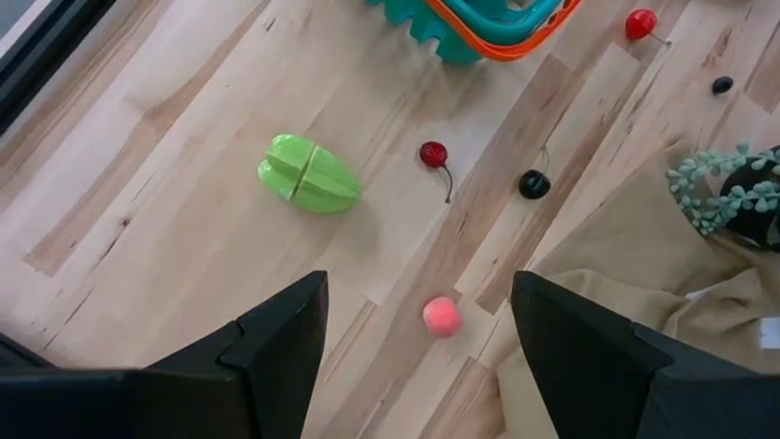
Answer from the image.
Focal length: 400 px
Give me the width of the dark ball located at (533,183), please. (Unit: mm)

26 mm.

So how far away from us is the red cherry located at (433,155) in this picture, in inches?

13 in.

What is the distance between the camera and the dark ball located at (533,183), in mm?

341 mm.

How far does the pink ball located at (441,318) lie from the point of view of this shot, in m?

0.32 m.

